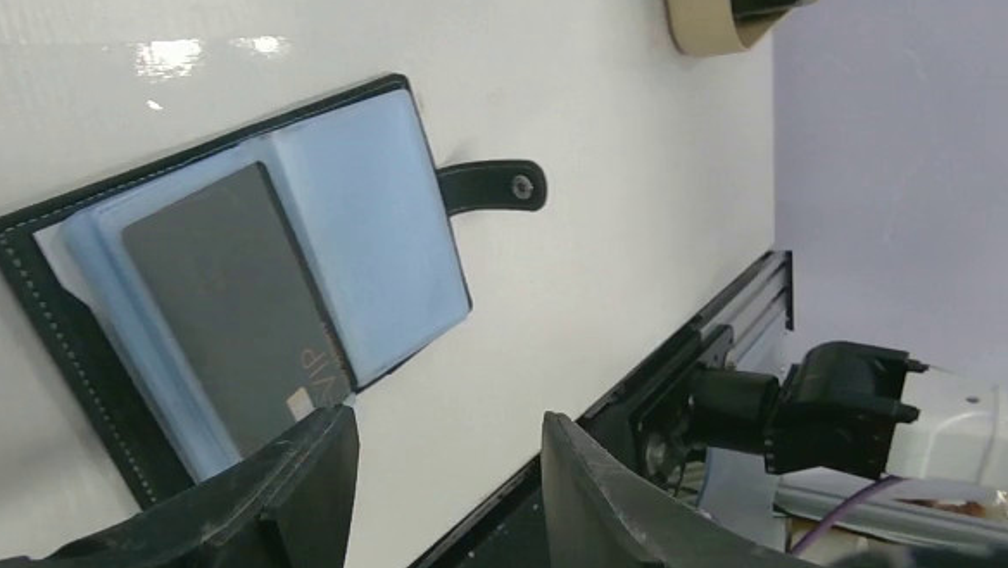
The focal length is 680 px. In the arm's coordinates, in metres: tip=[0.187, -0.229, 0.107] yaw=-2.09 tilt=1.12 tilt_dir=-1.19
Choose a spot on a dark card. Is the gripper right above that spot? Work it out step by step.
Dark card: at (216, 256)
Going straight down, the gripper lands at: (230, 379)
Gap right in the image ≈ -0.003 m
Gap up in the image ≈ 0.036 m
Image right, in the arm's axes = (cos(yaw), sin(yaw)) = (cos(-2.09), sin(-2.09)) = (-0.496, -0.868)
Image up, in the arm's axes = (-sin(yaw), cos(yaw)) = (0.868, -0.496)
Move = gap right × image right + gap up × image up = -0.003 × (-0.496, -0.868) + 0.036 × (0.868, -0.496) = (0.033, -0.015) m
Target = tip + move = (0.187, -0.229) + (0.033, -0.015) = (0.220, -0.244) m
Distance to move = √(0.033² + (-0.015)²) = 0.036 m
Lined up (within 0.02 m)? 0.036 ≥ 0.02, so no
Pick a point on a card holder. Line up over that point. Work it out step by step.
Card holder: at (492, 183)
Going straight down, the gripper lands at: (230, 379)
Gap right in the image ≈ 0.118 m
Gap up in the image ≈ 0.068 m
Image right, in the arm's axes = (cos(yaw), sin(yaw)) = (cos(-2.09), sin(-2.09)) = (-0.496, -0.868)
Image up, in the arm's axes = (-sin(yaw), cos(yaw)) = (0.868, -0.496)
Move = gap right × image right + gap up × image up = 0.118 × (-0.496, -0.868) + 0.068 × (0.868, -0.496) = (0.000, -0.136) m
Target = tip + move = (0.187, -0.229) + (0.000, -0.136) = (0.187, -0.365) m
Distance to move = √(0.000² + (-0.136)²) = 0.136 m
Lined up already (within 0.02 m)? 0.136 ≥ 0.02, so no
